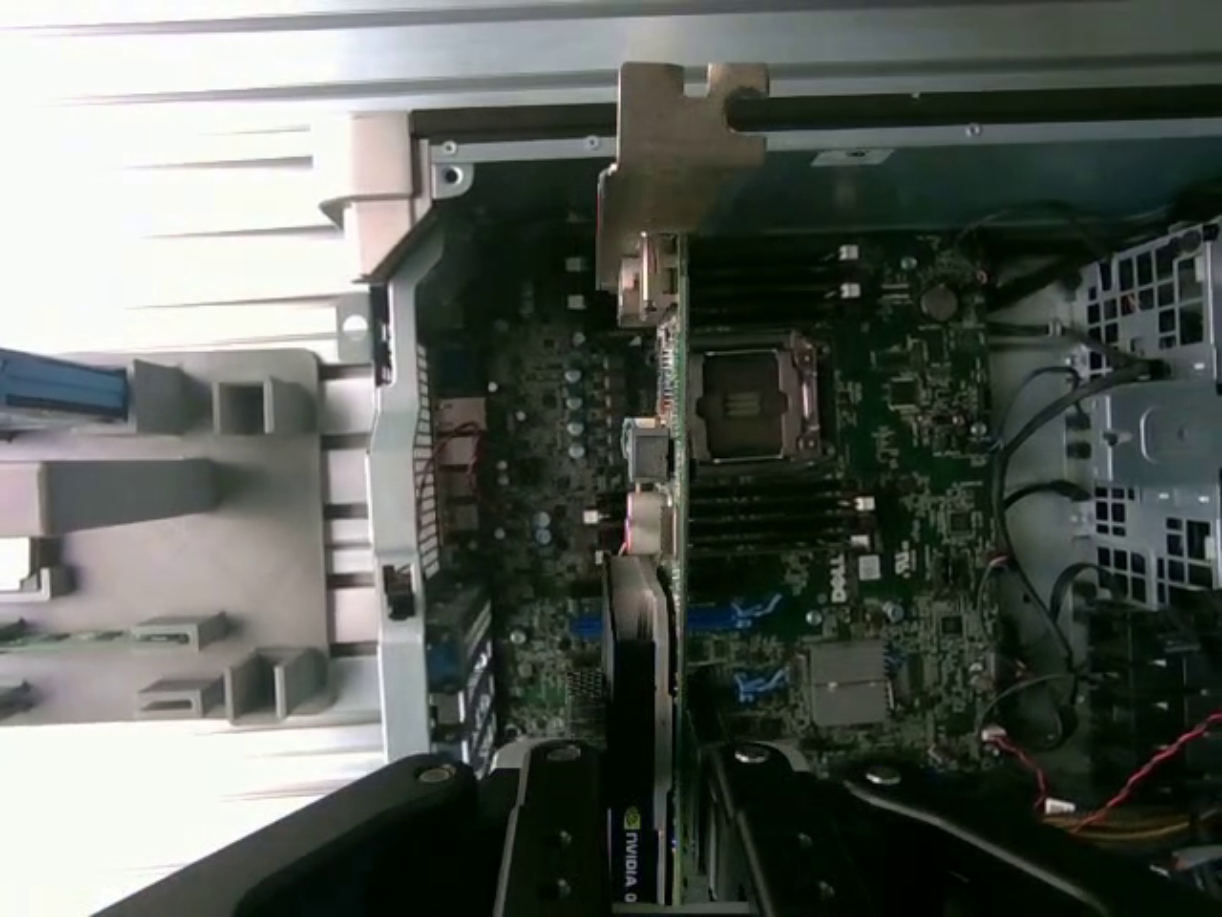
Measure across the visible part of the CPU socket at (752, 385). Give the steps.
Physical size ≈ 7.1 cm
Opposite edges: (751, 336), (756, 464)
Size in pixels = √((756 − 751)² + (464 − 336)²) = 128 px
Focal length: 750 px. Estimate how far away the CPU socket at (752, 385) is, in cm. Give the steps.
Depth = focal length × physical size ÷ size in pixels = 750 × 7.1 ÷ 128 = 41.6 cm
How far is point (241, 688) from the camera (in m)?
0.392
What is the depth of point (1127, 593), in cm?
41.0
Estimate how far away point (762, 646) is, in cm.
41.9
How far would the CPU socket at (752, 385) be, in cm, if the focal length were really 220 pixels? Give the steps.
Depth = focal length × physical size ÷ size in pixels = 220 × 7.1 ÷ 128 = 12.2 cm
